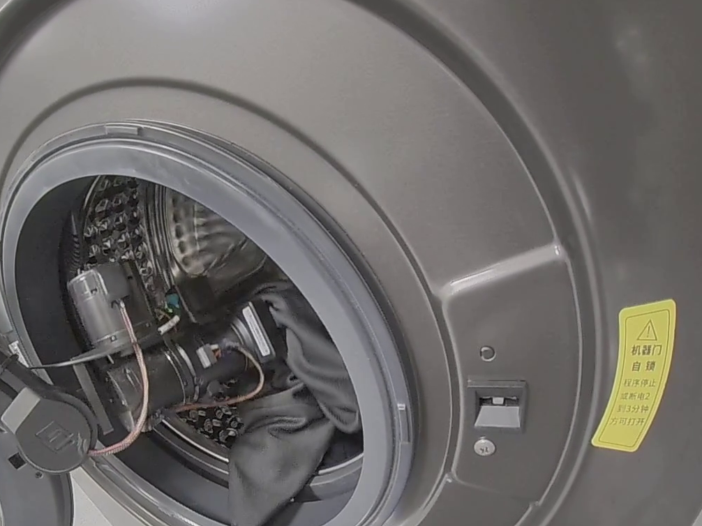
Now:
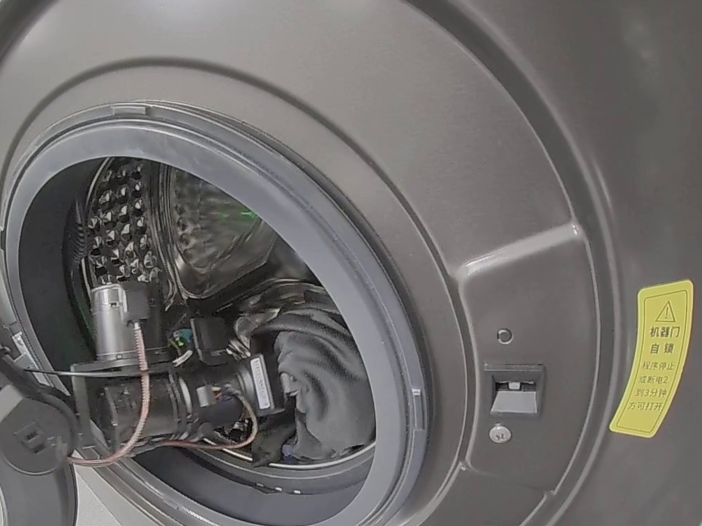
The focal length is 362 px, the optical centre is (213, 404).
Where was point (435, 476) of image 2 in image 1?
[423, 487]
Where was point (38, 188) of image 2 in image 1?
[34, 202]
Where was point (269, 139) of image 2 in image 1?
[257, 160]
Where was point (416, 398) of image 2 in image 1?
[401, 413]
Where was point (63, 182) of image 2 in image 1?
[58, 197]
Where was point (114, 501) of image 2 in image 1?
[110, 507]
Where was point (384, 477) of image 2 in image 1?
[372, 487]
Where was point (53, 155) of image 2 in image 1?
[48, 171]
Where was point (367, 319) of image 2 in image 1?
[352, 336]
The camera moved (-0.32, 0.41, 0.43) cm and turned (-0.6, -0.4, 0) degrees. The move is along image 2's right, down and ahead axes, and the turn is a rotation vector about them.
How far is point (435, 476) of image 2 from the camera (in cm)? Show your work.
In image 1: (423, 487)
Lens distortion: too large to triangulate
Estimated depth ≈ 15.4 cm
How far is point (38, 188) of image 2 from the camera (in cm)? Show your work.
In image 1: (34, 202)
Lens distortion: too large to triangulate
Estimated depth ≈ 17.4 cm
